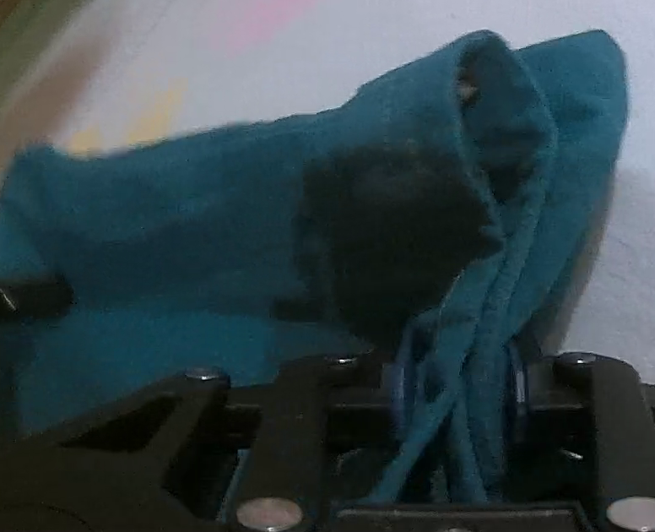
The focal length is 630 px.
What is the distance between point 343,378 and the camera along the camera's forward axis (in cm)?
10.1

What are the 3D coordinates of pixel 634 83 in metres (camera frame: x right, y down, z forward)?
(0.102, -0.061, 0.186)

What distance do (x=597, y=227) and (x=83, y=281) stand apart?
173 millimetres

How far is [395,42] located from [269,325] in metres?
0.156

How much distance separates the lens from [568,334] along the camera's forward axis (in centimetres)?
15.3

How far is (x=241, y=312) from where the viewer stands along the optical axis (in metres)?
0.184

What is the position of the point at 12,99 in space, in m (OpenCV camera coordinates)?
(-0.353, -0.165, 0.606)

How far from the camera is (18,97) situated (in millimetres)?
596

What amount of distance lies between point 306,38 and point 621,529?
0.302 metres

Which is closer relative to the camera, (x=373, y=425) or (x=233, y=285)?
(x=373, y=425)

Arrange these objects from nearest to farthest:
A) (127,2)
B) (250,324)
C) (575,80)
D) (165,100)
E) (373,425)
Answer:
(373,425) → (575,80) → (250,324) → (165,100) → (127,2)

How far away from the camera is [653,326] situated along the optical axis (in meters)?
0.143

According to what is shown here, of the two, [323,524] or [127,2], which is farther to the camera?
[127,2]

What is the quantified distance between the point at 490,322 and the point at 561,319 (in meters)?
0.037

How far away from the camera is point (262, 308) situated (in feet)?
0.590

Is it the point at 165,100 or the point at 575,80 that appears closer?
the point at 575,80

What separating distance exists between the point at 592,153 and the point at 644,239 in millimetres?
32

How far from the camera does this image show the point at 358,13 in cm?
30.3

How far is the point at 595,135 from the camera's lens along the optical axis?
14.8cm

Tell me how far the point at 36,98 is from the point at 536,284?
0.556 m

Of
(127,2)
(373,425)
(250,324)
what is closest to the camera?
(373,425)

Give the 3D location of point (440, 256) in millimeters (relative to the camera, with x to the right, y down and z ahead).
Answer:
(26, -2, 144)

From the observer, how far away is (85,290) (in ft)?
0.706
